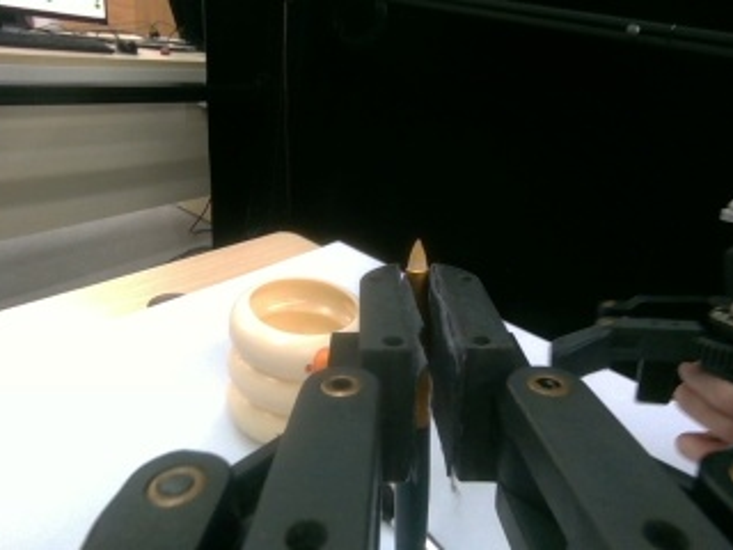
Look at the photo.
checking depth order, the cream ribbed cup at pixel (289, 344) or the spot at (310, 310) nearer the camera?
The cream ribbed cup at pixel (289, 344) is closer to the camera.

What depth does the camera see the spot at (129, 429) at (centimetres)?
Approximately 35.8 centimetres.

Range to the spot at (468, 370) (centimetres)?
7.8 centimetres from the camera.

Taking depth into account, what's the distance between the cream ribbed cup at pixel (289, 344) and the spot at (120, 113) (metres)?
Roughly 1.492 metres.

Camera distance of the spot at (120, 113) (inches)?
Estimated at 59.8 inches.

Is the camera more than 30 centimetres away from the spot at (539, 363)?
Yep

